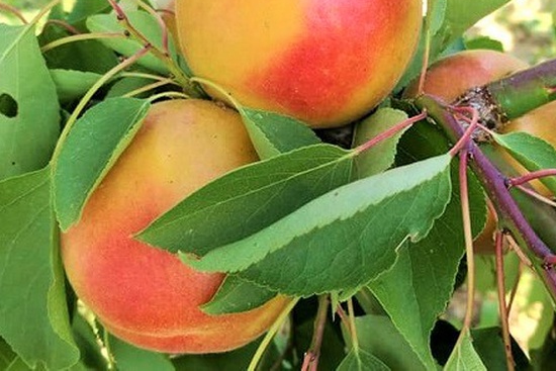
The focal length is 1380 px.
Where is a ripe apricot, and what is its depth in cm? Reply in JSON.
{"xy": [299, 0], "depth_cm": 30.2}
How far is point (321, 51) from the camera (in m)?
0.306
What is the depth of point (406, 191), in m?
0.282
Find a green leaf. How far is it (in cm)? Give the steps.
Location: (341, 234)
Opposite edges: (197, 268), (450, 187)
Size in the image = √((450 - 197)² + (268 - 187)²) = 266 px
Actual size ≈ 5.4 cm
Depth = focal length · actual size / size in the image = 1380 · 5.4 / 266 = 28.0 cm
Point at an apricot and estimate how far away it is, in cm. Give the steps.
Location: (146, 269)
Opposite edges: (150, 348), (172, 101)
Size in the image = √((172 - 150)² + (348 - 101)²) = 248 px
Actual size ≈ 5.5 cm
Depth = focal length · actual size / size in the image = 1380 · 5.5 / 248 = 30.6 cm
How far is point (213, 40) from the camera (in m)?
0.310
